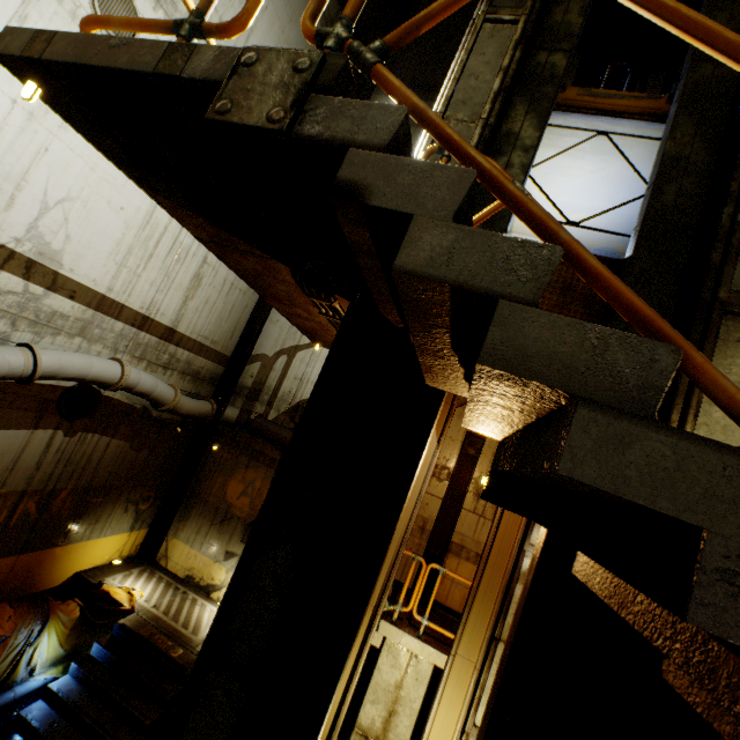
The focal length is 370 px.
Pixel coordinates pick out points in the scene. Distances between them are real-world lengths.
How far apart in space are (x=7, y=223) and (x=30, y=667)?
26.4 ft

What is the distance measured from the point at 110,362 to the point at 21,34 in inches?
216

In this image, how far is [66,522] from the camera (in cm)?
823

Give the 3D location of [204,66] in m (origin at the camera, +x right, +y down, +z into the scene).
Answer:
(-0.85, -1.55, 1.89)

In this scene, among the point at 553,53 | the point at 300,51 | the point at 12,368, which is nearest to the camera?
the point at 300,51

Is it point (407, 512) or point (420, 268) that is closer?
point (420, 268)

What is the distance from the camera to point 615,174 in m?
5.44

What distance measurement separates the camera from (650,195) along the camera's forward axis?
152 inches

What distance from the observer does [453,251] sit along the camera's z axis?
1.33m

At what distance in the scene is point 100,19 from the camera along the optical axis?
2.42m

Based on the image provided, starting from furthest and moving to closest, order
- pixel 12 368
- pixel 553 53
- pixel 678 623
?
1. pixel 12 368
2. pixel 553 53
3. pixel 678 623

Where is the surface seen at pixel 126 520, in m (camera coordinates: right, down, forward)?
(-6.47, 4.01, 9.83)

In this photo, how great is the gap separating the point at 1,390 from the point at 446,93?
8.25 metres

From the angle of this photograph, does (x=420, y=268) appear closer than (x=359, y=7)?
Yes

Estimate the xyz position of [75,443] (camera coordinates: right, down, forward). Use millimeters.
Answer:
(-6226, 1553, 7828)

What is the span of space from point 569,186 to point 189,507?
12031 millimetres

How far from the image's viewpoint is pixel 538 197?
641 cm

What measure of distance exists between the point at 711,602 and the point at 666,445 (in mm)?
394

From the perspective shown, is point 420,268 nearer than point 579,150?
Yes

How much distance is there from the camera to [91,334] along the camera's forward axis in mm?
7395

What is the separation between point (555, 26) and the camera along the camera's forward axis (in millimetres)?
4637

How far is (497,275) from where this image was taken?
1.27 meters

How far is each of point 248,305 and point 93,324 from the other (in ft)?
15.2
